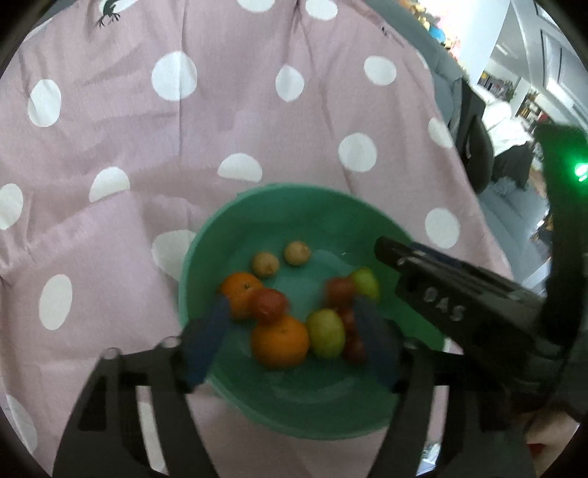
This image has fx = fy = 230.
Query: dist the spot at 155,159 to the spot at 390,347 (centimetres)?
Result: Around 34.4 cm.
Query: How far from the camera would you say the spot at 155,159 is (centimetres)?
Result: Roughly 26.6 cm from the viewpoint.
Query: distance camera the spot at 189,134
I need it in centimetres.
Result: About 27.7 cm.
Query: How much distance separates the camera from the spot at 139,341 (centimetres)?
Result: It's 15.2 cm away.
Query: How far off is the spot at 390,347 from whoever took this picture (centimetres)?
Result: Around 7.1 cm.
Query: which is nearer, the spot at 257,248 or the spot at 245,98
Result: The closer one is the spot at 257,248.
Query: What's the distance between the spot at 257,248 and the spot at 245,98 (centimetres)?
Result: About 24.4 cm.
